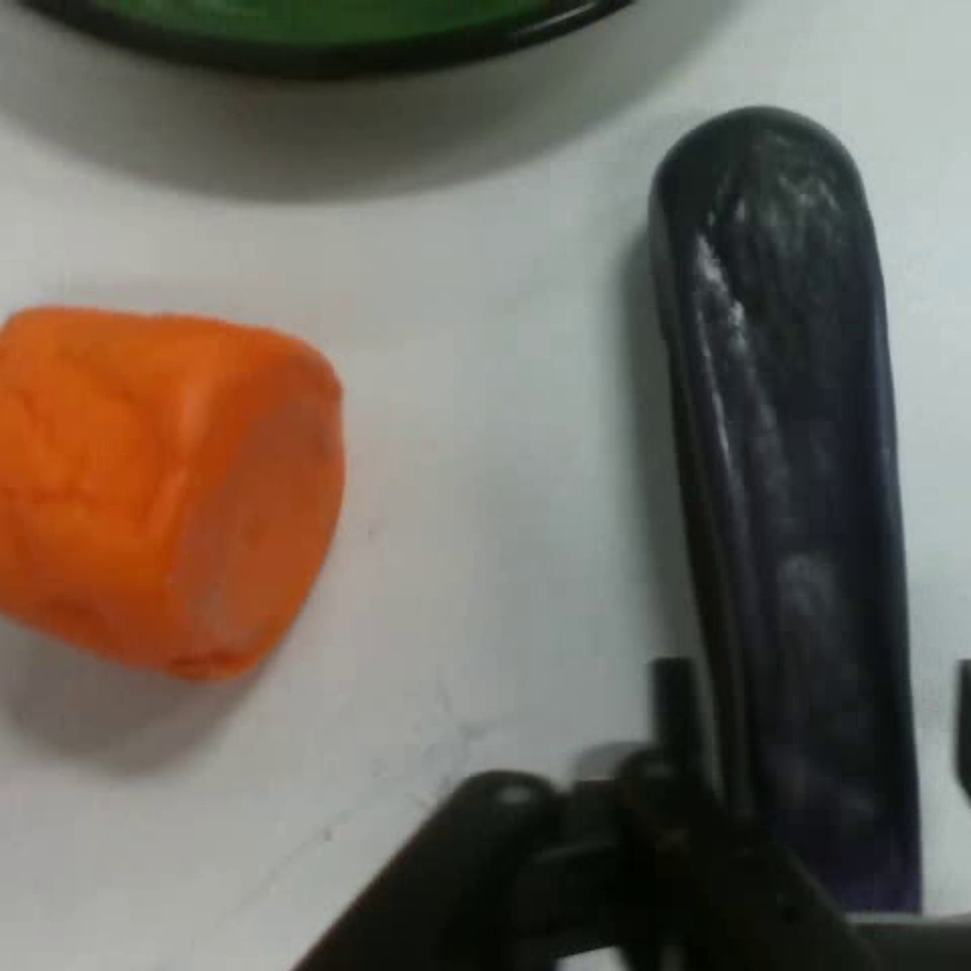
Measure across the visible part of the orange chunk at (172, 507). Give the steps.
True size ≈ 5.7 cm
Opposite edges: (172, 316), (172, 676)
Size in pixels = 676 − 316 = 360 px
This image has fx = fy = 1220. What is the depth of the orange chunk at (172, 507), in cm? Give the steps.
Distance from the camera = focal length × true size / size in pixels = 1220 × 5.7 / 360 = 19.3 cm
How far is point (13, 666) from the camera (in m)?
0.233
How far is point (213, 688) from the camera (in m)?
0.233
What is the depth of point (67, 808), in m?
0.228
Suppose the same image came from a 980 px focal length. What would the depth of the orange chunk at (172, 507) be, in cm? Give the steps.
Distance from the camera = focal length × true size / size in pixels = 980 × 5.7 / 360 = 15.5 cm
